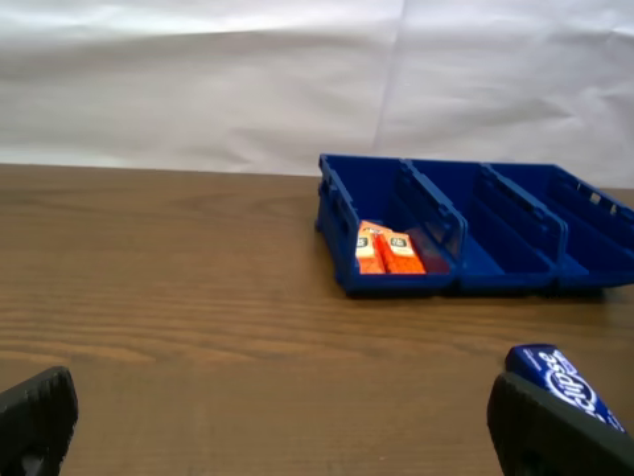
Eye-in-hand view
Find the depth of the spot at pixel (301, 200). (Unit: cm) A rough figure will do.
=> 56
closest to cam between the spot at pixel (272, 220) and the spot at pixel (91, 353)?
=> spot at pixel (91, 353)
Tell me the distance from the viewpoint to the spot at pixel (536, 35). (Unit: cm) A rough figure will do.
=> 58
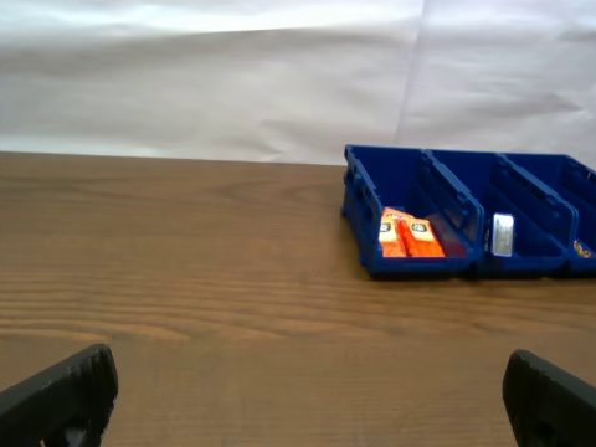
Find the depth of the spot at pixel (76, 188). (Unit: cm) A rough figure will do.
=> 50
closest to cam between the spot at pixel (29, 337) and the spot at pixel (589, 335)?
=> spot at pixel (29, 337)
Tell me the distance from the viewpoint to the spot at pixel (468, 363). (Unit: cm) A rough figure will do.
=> 31
